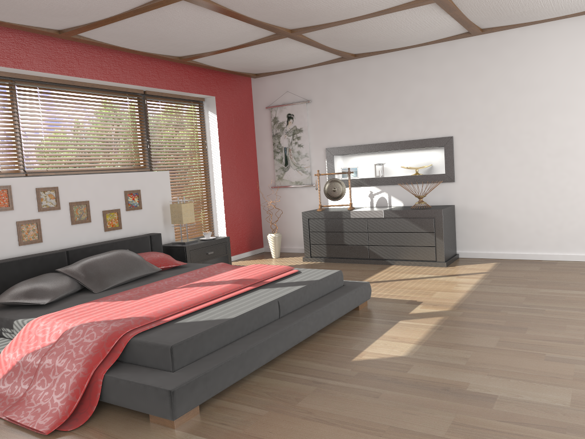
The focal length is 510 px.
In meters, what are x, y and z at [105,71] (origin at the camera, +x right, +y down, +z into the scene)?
(-1.83, -1.45, 4.96)

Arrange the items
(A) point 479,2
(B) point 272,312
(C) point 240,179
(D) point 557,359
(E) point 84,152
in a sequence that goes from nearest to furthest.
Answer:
(D) point 557,359
(B) point 272,312
(A) point 479,2
(E) point 84,152
(C) point 240,179

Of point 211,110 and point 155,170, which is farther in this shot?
point 211,110

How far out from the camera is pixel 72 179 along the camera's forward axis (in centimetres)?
453

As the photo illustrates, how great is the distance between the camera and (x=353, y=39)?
16.2 ft

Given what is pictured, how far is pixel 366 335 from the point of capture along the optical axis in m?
3.31

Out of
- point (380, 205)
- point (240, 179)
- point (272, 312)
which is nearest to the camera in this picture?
point (272, 312)

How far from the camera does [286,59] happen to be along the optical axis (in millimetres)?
5562

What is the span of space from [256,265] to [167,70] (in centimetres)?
279

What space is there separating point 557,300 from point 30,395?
3548mm

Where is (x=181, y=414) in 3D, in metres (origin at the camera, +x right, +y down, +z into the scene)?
(-0.49, 0.86, 2.24)

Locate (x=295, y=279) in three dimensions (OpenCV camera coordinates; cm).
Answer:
(2, 44, 370)

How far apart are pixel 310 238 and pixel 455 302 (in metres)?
2.46

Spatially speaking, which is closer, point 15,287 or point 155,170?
point 15,287

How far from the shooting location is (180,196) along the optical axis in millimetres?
6044

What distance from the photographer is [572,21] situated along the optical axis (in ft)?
16.2

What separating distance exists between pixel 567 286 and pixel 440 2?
2541 mm

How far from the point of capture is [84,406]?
2404 mm

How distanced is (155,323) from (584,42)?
4.76 m

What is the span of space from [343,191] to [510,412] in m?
4.10

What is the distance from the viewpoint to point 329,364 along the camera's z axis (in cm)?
285

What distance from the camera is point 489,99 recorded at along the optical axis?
17.8ft

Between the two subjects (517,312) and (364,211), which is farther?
(364,211)
